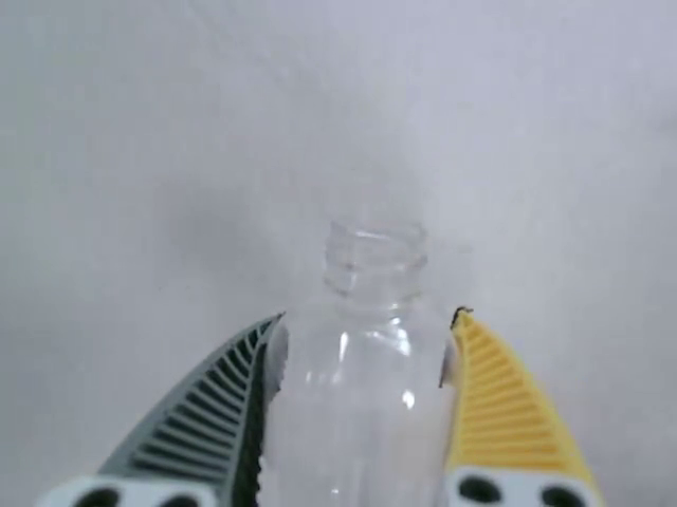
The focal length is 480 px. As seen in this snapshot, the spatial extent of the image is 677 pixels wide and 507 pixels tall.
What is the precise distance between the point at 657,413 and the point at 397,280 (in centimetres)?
9.4

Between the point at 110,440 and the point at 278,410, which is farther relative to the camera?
the point at 110,440

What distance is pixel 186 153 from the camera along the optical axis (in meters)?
0.132

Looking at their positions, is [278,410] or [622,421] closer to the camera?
[278,410]

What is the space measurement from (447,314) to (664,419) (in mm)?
77

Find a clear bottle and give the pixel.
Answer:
[371, 259]

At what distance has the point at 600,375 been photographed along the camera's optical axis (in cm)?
14.5

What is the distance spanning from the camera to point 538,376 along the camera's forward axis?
0.472 feet

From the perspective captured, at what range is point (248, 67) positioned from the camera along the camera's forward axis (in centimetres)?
13.1

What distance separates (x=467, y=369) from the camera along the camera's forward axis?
10.8 centimetres

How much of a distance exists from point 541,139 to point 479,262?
39mm

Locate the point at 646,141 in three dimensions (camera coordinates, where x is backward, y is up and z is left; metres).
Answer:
(-0.137, 0.033, -0.088)

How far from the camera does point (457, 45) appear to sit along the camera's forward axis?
13.2 centimetres

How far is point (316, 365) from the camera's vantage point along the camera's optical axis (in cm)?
11.7

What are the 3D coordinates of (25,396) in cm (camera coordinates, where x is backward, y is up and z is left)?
(-13.9, -4.1, 9.1)

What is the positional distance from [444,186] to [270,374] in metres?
0.071

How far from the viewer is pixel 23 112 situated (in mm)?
130
